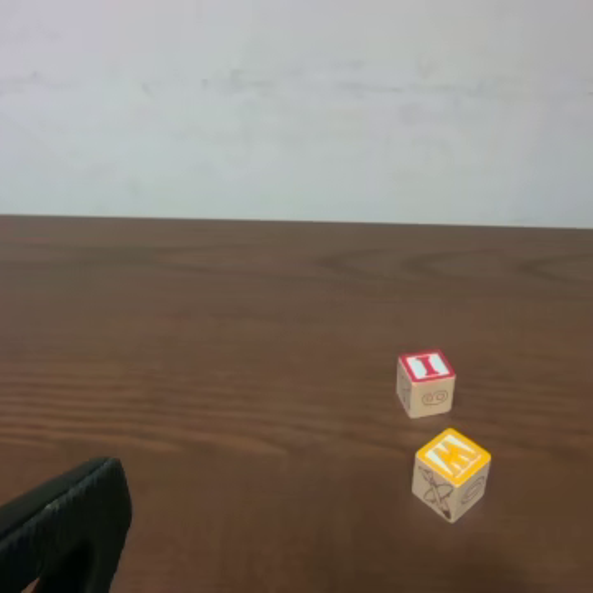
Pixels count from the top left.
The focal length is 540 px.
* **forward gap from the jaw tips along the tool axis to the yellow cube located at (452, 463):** 14 cm
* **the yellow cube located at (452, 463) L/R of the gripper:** Right
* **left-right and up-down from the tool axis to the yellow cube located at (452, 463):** Right: 4 cm; down: 13 cm
